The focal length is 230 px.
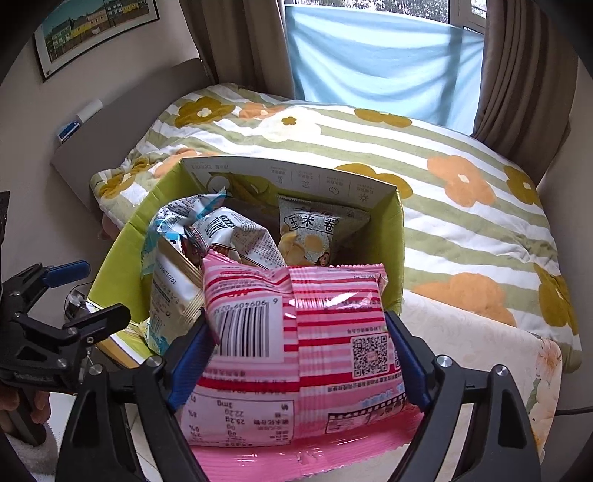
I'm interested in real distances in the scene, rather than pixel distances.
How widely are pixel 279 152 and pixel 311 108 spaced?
14.38 inches

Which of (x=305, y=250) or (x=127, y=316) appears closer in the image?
(x=127, y=316)

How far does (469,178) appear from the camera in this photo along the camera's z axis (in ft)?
2.044

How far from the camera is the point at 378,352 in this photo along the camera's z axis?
0.293ft

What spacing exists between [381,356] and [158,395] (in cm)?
8.9

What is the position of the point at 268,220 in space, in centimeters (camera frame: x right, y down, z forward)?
(-4.4, -5.0, 33.9)

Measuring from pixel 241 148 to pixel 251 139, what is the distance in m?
0.067

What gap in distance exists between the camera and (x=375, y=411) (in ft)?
0.261

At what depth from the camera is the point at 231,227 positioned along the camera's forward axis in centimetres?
18.6

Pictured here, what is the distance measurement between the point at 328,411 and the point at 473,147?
113.0 cm

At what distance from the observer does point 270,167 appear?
26.3cm

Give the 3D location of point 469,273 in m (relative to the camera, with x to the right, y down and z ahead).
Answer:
(0.421, 0.048, 0.438)

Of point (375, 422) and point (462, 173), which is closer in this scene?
point (375, 422)

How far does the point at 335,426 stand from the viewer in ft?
0.257

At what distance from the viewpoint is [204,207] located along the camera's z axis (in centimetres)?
25.1

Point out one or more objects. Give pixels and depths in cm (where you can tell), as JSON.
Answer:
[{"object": "green box", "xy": [396, 237], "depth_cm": 19.1}, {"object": "blue cloth", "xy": [370, 55]}, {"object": "pink striped snack bag", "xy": [296, 345], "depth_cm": 8.8}, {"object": "flowered quilt", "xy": [444, 156], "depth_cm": 68.5}]

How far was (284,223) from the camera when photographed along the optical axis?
10.41 inches

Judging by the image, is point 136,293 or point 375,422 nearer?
point 375,422
